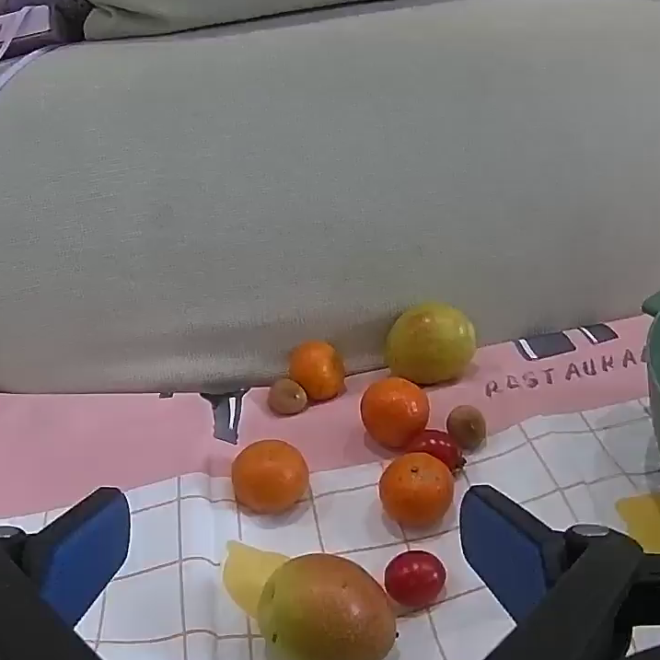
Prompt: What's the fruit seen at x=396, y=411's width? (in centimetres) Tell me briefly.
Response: About 4.5 centimetres across.

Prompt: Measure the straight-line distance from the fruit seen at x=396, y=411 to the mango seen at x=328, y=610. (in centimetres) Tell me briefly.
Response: It comes to 16.3 centimetres.

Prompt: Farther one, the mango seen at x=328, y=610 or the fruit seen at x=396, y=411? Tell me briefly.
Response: Looks like the fruit.

